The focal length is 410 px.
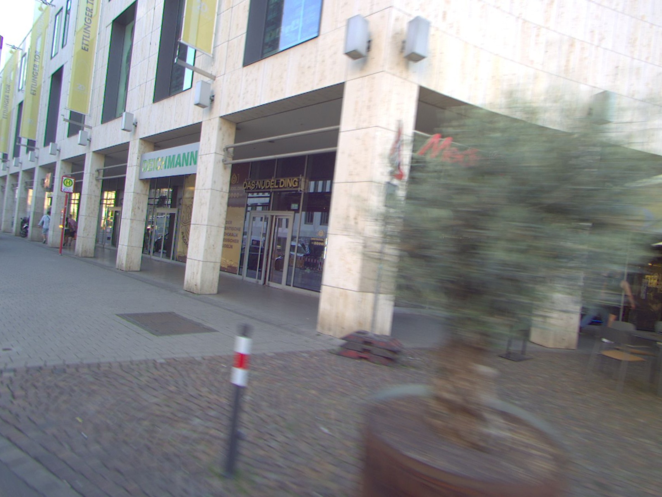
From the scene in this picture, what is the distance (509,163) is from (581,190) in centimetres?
26

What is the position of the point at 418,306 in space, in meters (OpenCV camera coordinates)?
(0.39, 0.25, 1.82)

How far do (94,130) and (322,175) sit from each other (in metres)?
9.69

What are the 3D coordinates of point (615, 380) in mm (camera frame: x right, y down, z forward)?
(4384, 1957, 6244)

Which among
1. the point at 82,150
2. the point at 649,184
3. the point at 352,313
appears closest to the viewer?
the point at 649,184

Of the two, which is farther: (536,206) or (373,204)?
(373,204)

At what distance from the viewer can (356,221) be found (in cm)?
669

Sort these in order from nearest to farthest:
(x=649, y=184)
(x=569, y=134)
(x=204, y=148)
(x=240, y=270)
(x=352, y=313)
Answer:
(x=649, y=184) → (x=569, y=134) → (x=352, y=313) → (x=204, y=148) → (x=240, y=270)

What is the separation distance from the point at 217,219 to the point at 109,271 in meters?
5.72

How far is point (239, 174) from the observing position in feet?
49.9

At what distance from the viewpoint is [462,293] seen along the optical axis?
6.03 ft

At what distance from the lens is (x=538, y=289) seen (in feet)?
4.91

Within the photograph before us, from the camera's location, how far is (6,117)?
30901 millimetres

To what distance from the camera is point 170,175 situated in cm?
1191

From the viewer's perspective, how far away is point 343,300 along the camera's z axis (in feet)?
22.1

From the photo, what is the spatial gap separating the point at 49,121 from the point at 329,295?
79.5 feet

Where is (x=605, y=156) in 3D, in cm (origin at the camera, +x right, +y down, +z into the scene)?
(107, -35, 161)

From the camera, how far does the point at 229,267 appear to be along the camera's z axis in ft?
49.6

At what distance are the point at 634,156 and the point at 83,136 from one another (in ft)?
64.3

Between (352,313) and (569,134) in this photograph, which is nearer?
(569,134)

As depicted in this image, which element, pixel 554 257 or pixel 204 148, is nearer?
pixel 554 257

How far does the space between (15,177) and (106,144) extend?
21.8 m

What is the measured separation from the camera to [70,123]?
16739mm
